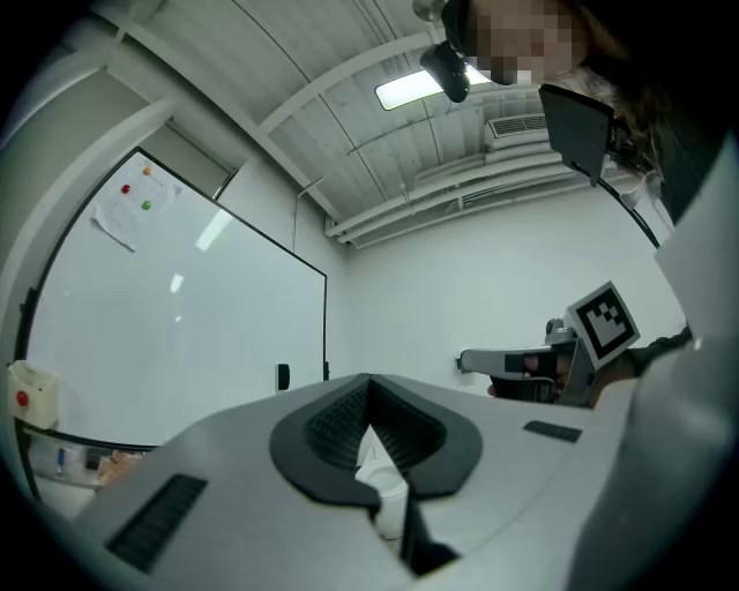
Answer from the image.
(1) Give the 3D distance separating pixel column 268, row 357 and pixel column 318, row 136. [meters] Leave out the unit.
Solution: 1.81
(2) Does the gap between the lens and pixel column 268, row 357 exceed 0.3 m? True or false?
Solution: True.
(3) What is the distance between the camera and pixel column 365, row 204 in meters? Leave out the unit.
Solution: 2.06
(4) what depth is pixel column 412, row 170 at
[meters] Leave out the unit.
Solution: 1.65
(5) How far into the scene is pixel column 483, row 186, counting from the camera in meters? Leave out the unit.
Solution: 1.38
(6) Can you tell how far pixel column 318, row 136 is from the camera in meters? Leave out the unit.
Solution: 1.24
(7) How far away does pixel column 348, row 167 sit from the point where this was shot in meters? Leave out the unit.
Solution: 1.58
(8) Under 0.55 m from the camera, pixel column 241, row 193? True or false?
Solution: False.
